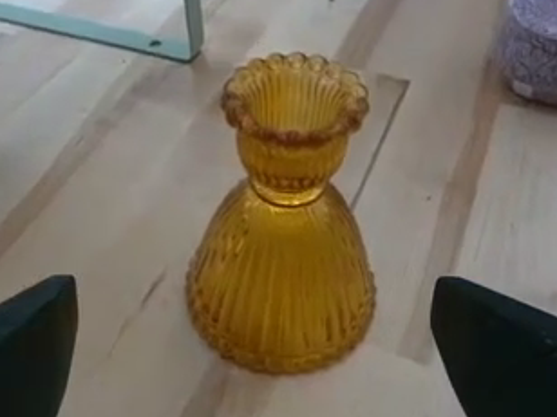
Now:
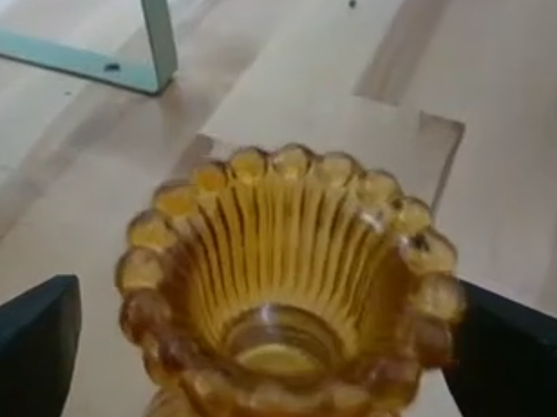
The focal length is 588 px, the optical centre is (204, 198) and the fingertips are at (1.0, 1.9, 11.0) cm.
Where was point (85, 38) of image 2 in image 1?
[132, 22]
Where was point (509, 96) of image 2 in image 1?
[441, 63]
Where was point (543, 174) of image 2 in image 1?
[460, 113]
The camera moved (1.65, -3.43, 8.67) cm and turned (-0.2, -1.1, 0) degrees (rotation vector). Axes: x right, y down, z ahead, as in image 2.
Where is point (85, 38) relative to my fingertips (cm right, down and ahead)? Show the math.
Same point in image 1: (132, 22)
Lens distortion: small
With the camera's turn undone = (132, 22) rotated by (0.2, 1.1, 0) degrees = (143, 20)
Disparity in x = 143 - 85 = 58 px
Pixels from centre = 143 - 204 = -61 px
Depth = (focal length × move right - pixels from centre × move ahead) / disparity = (588 × 1.65 - (-61) × 8.67) / 58 = (970.2 - (-528.87)) / 58 = 1499.07 / 58 = 25.8 cm
Right of the camera = (x - centre x) × depth / focal length = (85 - 204) × 25.8 / 588 = -5.2 cm
Down from the camera = (y - centre y) × depth / focal length = (38 - 198) × 25.8 / 588 = -7.0 cm
Offset = (right, down, depth) - fingertips = (-5.2, -7.0, 25.8) - (1.0, 1.9, 11.0) = (-6.2, -8.9, 14.8) cm
Would the fingertips close on that exact spot? no
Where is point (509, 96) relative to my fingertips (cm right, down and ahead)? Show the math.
Same point in image 1: (441, 63)
Lens distortion: small
With the camera's turn undone = (441, 63) rotated by (0.2, 1.1, 0) degrees = (454, 60)
Disparity in x = 454 - 509 = -55 px
Pixels from centre = 454 - 204 = 250 px
Depth = (focal length × move right - pixels from centre × move ahead) / disparity = (588 × 1.65 - 250 × 8.67) / (-55) = (970.2 - 2167.5) / (-55) = -1197.3 / (-55) = 21.8 cm
Right of the camera = (x - centre x) × depth / focal length = (509 - 204) × 21.8 / 588 = 11.3 cm
Down from the camera = (y - centre y) × depth / focal length = (96 - 198) × 21.8 / 588 = -3.8 cm
Offset = (right, down, depth) - fingertips = (11.3, -3.8, 21.8) - (1.0, 1.9, 11.0) = (10.3, -5.7, 10.8) cm
Would the fingertips close on that exact spot? no
